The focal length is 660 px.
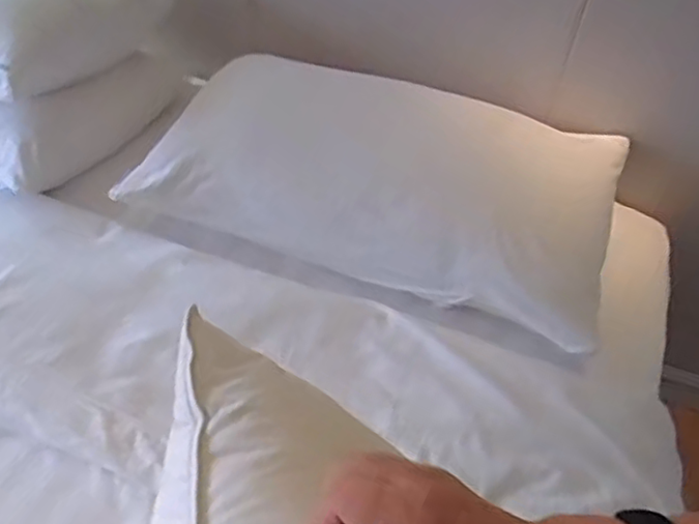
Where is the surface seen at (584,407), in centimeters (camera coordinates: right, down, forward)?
(31.7, 19.6, 88.8)

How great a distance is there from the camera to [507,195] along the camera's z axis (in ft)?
3.852

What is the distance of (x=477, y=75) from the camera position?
1.533 m

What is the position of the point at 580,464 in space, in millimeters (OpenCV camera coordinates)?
(290, 254, 827)

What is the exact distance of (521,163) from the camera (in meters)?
1.135

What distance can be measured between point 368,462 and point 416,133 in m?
0.880

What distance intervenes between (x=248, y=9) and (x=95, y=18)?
0.992 ft

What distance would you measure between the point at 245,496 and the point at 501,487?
0.462m

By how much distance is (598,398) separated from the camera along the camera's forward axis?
90.1cm

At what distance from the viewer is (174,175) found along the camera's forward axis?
1.044 metres

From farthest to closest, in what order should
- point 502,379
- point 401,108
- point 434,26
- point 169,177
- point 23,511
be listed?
point 434,26 > point 401,108 > point 169,177 > point 502,379 > point 23,511

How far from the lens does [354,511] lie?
0.340 m

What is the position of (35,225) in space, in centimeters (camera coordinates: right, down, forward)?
(-49.0, -5.7, 103.1)

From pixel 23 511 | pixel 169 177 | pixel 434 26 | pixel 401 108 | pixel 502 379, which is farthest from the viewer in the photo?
pixel 434 26

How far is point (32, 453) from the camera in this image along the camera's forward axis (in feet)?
2.681

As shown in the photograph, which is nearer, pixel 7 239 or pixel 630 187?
pixel 7 239

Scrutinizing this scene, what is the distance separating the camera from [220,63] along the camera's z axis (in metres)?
1.354

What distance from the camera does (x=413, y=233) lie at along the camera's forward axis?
3.133 ft

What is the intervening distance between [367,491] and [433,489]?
0.035m

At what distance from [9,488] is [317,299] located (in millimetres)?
460

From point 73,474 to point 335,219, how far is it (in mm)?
489

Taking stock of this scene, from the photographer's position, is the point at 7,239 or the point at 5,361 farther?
the point at 7,239

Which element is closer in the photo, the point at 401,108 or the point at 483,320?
the point at 483,320
